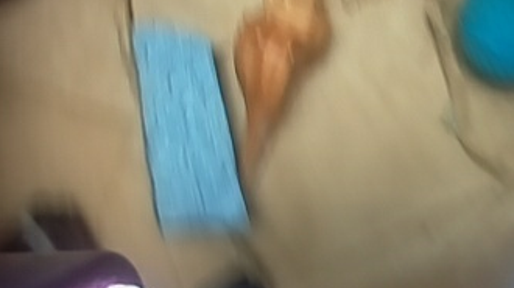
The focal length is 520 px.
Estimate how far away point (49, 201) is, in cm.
18.9
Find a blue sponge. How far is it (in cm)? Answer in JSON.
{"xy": [187, 128], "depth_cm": 16.7}
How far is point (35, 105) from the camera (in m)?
0.189
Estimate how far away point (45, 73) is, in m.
0.189
